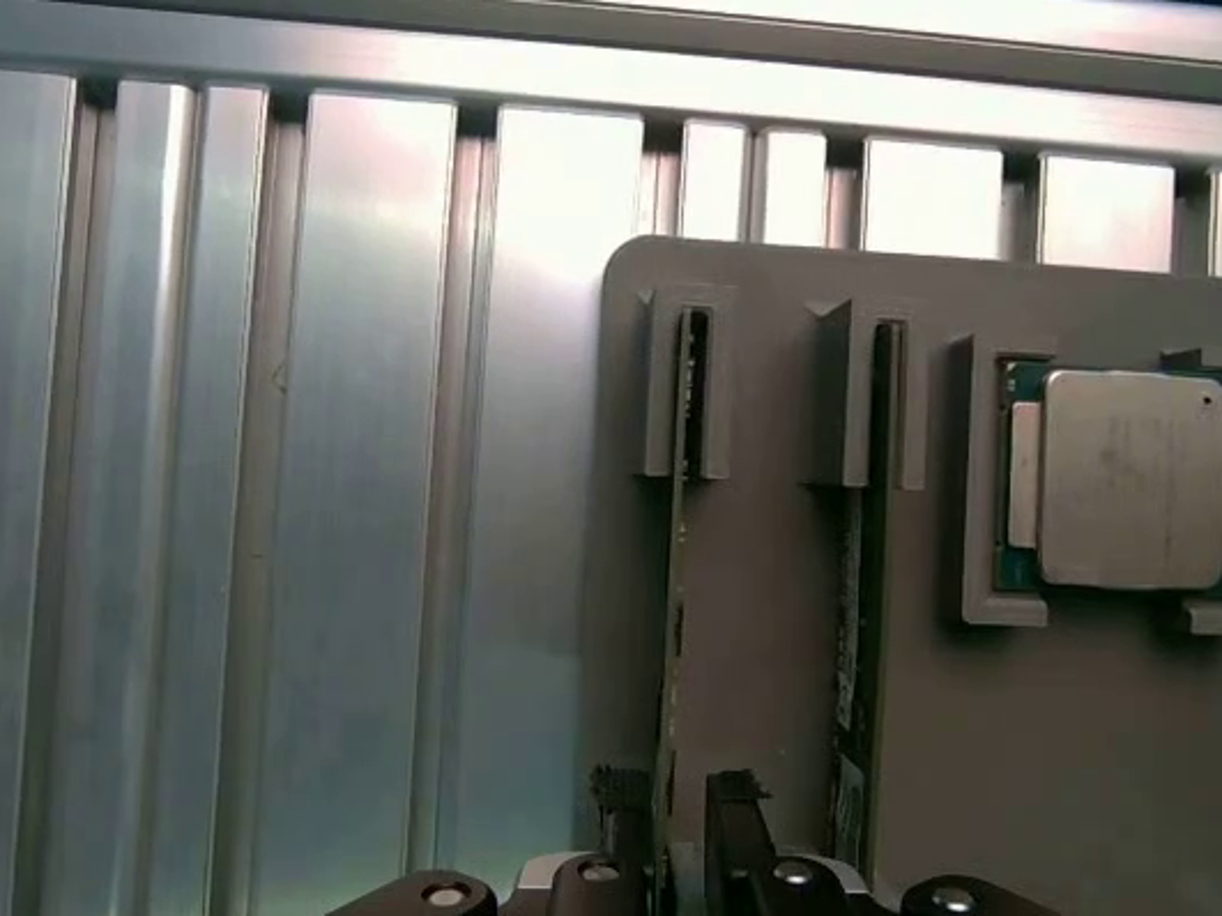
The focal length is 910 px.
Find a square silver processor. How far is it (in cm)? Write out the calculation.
Position in the image: (1131, 438)
Edges: (1130, 590), (1136, 374)
Apparent span = √((1136 - 1130)² + (590 - 374)²) = 216 px
Actual span ≈ 4.2 cm
Distance from the camera = focal length × actual span / apparent span = 910 × 4.2 / 216 = 17.7 cm
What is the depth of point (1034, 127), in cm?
20.0
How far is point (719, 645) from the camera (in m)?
0.18
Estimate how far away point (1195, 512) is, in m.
0.18
